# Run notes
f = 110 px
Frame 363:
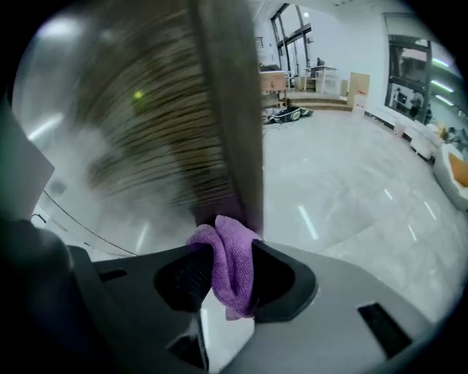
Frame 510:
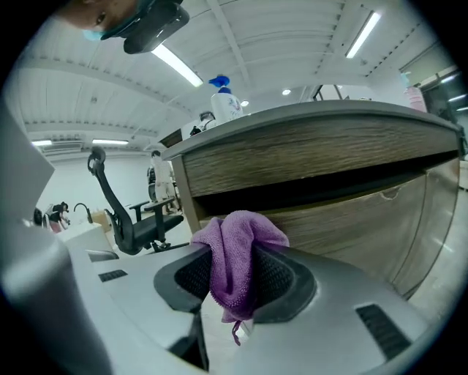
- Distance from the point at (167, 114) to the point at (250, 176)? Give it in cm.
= 379.7
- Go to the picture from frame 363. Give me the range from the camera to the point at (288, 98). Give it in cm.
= 184.0
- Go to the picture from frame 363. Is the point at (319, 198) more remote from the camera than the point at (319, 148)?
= nope
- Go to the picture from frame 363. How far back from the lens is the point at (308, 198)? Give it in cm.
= 53.2
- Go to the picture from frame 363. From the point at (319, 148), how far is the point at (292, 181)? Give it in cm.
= 52.7
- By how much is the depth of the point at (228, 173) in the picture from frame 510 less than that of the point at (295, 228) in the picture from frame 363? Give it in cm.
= 34.0
